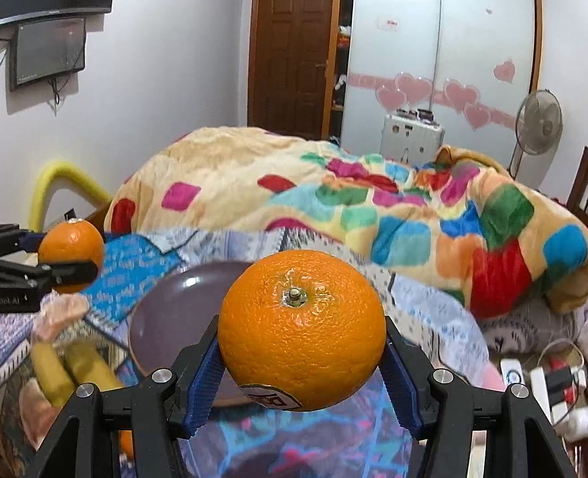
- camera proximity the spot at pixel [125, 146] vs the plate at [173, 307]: The plate at [173, 307]
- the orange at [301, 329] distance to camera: 7.8 centimeters
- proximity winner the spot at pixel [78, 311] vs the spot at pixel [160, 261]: The spot at pixel [78, 311]
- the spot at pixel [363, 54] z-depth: 162.0 centimeters
